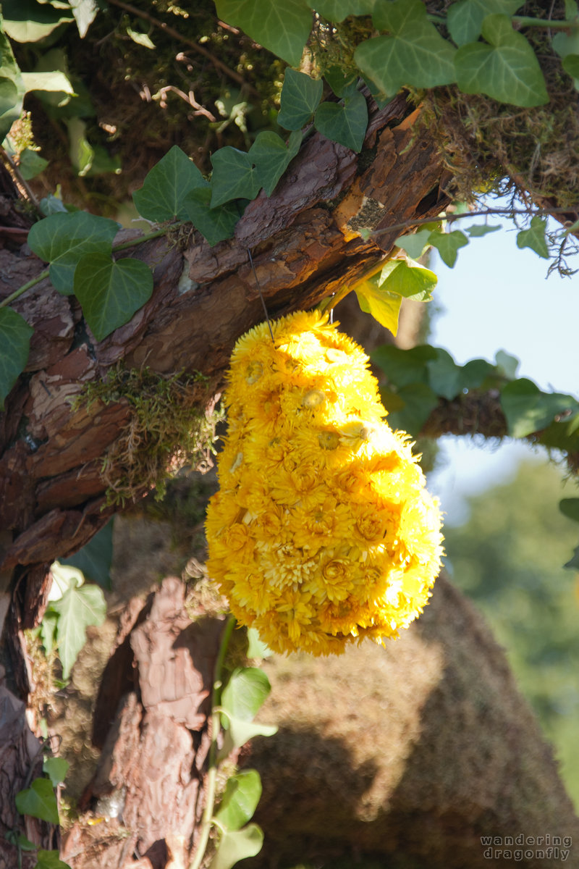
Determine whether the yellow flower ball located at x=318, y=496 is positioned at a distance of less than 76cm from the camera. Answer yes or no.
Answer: yes
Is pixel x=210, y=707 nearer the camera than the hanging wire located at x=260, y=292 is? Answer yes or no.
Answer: no
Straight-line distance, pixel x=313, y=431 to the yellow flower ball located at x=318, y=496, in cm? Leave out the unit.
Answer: 4.6
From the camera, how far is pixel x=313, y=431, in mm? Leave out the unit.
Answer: 590
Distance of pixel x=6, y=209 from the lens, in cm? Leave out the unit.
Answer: 73.0
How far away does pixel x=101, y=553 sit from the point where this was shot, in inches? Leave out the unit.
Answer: 37.9
